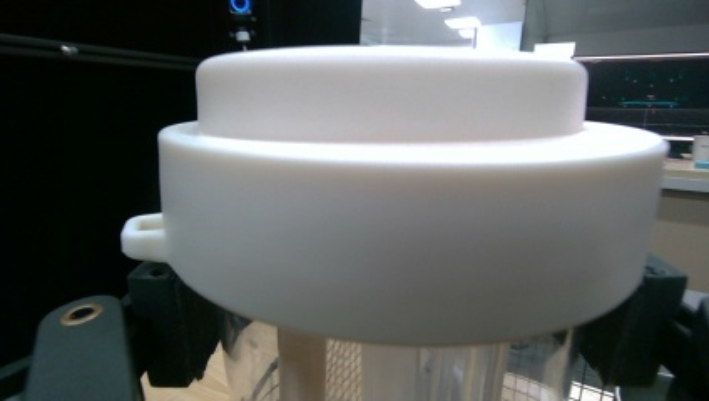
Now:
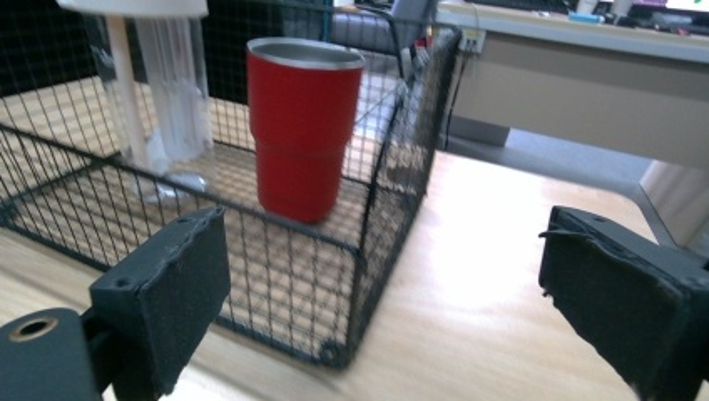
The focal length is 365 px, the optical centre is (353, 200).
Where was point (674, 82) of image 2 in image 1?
out of view
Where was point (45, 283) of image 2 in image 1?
out of view
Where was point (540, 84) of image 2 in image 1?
[676, 234]
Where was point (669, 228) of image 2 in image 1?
out of view
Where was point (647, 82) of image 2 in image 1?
out of view
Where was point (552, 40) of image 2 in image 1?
[683, 190]
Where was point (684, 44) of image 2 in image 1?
out of view
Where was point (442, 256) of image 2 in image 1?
out of view
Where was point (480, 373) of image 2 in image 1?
out of view
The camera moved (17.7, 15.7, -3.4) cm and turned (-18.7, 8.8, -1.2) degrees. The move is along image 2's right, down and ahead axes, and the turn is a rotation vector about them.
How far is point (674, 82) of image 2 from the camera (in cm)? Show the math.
Same point in image 1: out of view, so can't triangulate
Estimated depth: about 122.7 cm
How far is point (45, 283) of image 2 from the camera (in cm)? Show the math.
Same point in image 1: out of view, so can't triangulate
Estimated depth: about 24.7 cm
